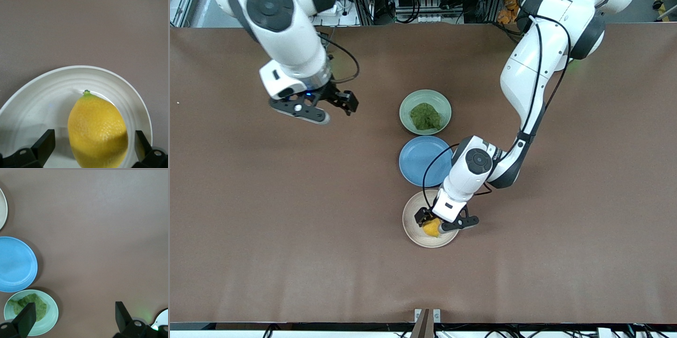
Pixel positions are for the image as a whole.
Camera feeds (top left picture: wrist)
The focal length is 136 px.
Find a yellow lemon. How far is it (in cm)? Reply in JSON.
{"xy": [97, 129], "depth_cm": 12.2}
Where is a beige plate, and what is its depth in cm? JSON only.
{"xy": [36, 101], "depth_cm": 14.9}
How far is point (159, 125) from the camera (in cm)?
23.3
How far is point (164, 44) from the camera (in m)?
0.244
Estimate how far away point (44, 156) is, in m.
0.123
